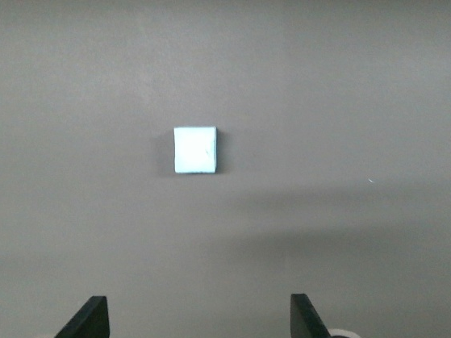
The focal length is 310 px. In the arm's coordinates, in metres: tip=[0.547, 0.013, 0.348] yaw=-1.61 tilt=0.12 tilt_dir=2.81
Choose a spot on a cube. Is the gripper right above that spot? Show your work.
Cube: at (195, 141)
Going straight down, the gripper lands at: (221, 191)
Gap right in the image ≈ -0.035 m
Gap up in the image ≈ 0.082 m
Image right, in the arm's axes = (cos(yaw), sin(yaw)) = (cos(-1.61), sin(-1.61)) = (-0.039, -0.999)
Image up, in the arm's axes = (-sin(yaw), cos(yaw)) = (0.999, -0.039)
Move = gap right · image right + gap up · image up = -0.035 · (-0.039, -0.999) + 0.082 · (0.999, -0.039) = (0.083, 0.032) m
Goal = tip + move = (0.547, 0.013) + (0.083, 0.032) = (0.630, 0.045) m
Distance to move = √(0.083² + 0.032²) = 0.089 m
Lined up (within 0.02 m)? 0.089 ≥ 0.02, so no
